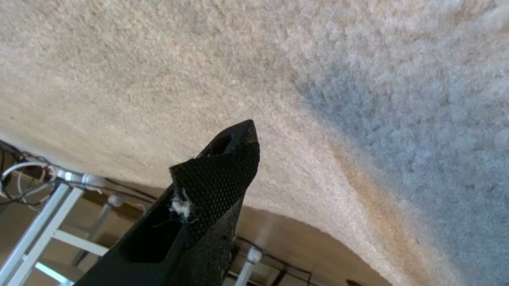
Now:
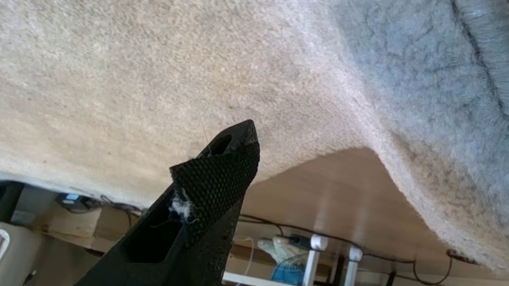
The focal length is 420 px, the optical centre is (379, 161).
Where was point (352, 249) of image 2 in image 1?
[252, 250]
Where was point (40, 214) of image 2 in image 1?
out of view
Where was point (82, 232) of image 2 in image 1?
out of view
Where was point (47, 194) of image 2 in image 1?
out of view
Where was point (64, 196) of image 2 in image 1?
out of view
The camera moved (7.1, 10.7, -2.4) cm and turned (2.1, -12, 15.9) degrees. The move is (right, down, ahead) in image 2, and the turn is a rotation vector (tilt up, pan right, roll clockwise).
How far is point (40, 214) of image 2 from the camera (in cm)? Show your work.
Match in image 1: out of view, so can't triangulate
Depth: about 140.1 cm
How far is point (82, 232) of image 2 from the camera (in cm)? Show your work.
Match in image 1: out of view, so can't triangulate
Depth: about 140.5 cm
